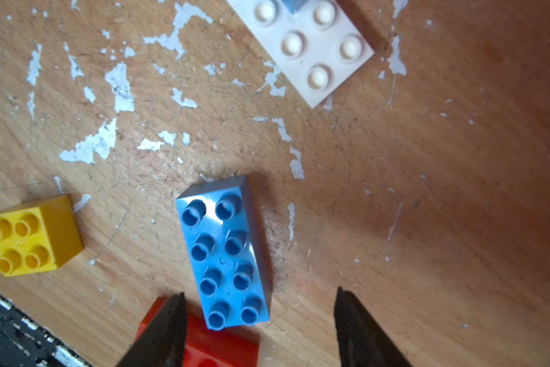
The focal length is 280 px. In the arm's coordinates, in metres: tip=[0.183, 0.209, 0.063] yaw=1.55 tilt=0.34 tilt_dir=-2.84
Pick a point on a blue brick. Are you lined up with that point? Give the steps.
Blue brick: at (227, 255)
Where the gripper would land: (274, 238)
Offset right in the image ≈ -0.021 m
Offset up in the image ≈ 0.001 m
Image right, in the arm's axes = (cos(yaw), sin(yaw)) = (cos(1.55), sin(1.55)) = (0.021, 1.000)
Image up, in the arm's axes = (-sin(yaw), cos(yaw)) = (-1.000, 0.021)
Move = offset right · image right + offset up · image up = -0.021 · (0.021, 1.000) + 0.001 · (-1.000, 0.021) = (-0.001, -0.021) m
New position = tip + move = (0.183, 0.209) + (-0.001, -0.021) = (0.182, 0.188) m
Length of the move = √((-0.001)² + (-0.021)²) = 0.021 m
Lined up (within 0.02 m)? 0.021 ≥ 0.02, so no
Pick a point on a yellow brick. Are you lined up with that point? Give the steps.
Yellow brick: at (34, 234)
Where the gripper would land: (274, 238)
Offset right in the image ≈ -0.121 m
Offset up in the image ≈ 0.003 m
Image right, in the arm's axes = (cos(yaw), sin(yaw)) = (cos(1.55), sin(1.55)) = (0.021, 1.000)
Image up, in the arm's axes = (-sin(yaw), cos(yaw)) = (-1.000, 0.021)
Move = offset right · image right + offset up · image up = -0.121 · (0.021, 1.000) + 0.003 · (-1.000, 0.021) = (-0.006, -0.121) m
New position = tip + move = (0.183, 0.209) + (-0.006, -0.121) = (0.177, 0.088) m
Length of the move = √((-0.006)² + (-0.121)²) = 0.121 m
Lined up (within 0.02 m)? 0.121 ≥ 0.02, so no
